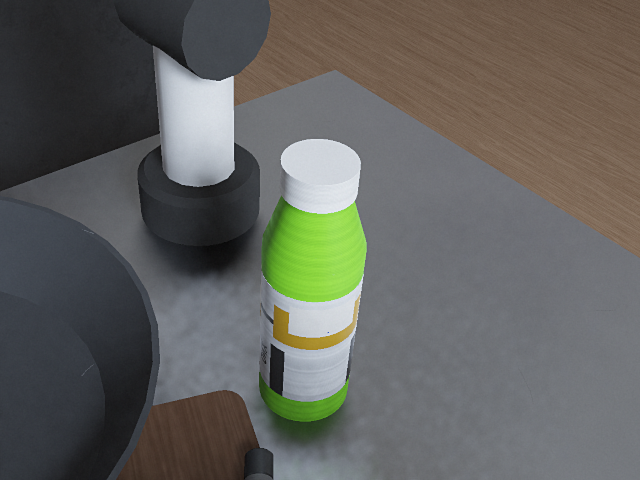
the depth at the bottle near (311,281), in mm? roughly 302 mm
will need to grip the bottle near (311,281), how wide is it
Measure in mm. roughly 41 mm
